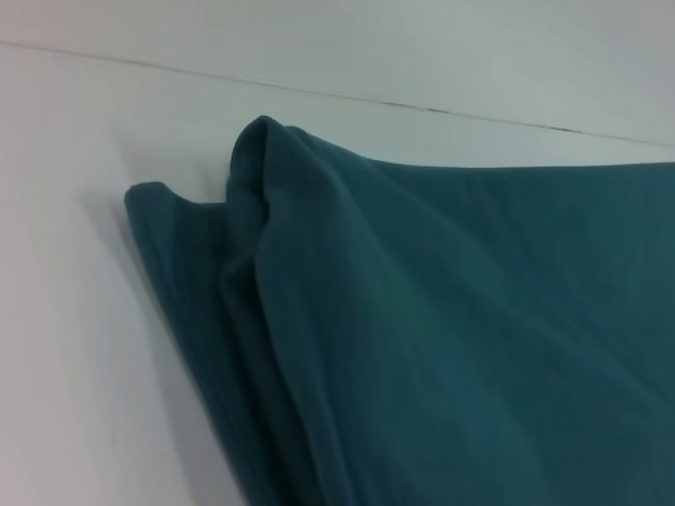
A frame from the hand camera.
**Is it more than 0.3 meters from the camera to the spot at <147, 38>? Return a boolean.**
True

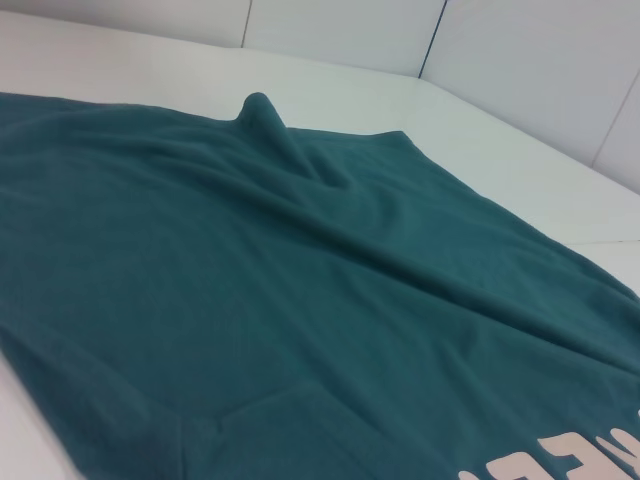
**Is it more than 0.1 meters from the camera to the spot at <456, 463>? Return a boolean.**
True

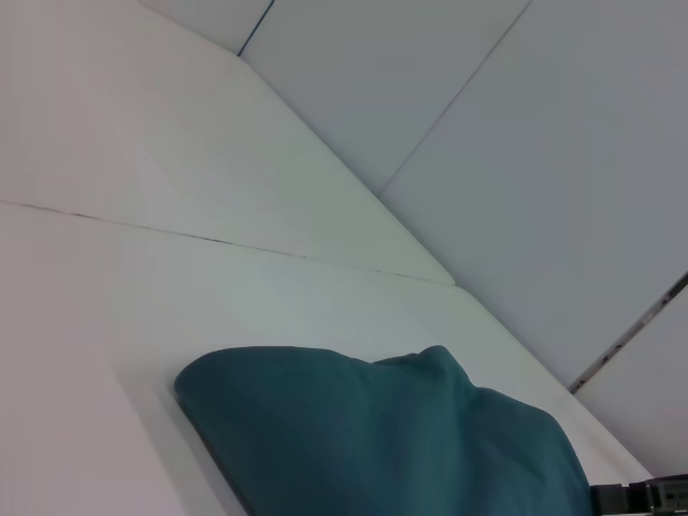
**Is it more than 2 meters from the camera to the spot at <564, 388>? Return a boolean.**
False

